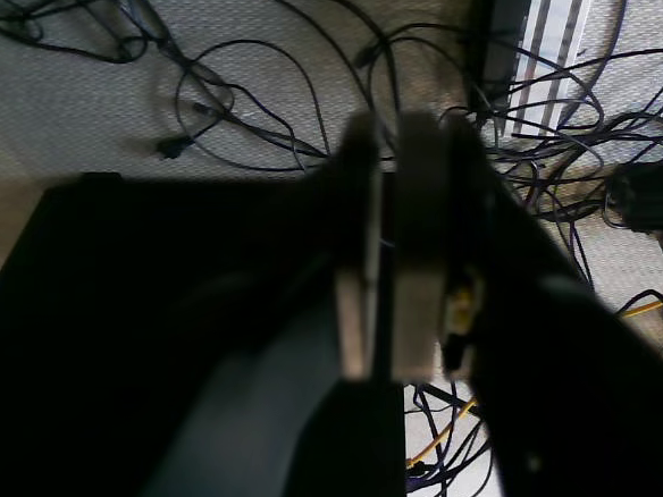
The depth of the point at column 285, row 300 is 76mm.
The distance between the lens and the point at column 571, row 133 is 774mm.
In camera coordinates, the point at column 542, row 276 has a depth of 72mm.
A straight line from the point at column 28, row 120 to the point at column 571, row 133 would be 694mm long.
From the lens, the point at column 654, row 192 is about 812mm away.
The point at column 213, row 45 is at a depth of 699mm.
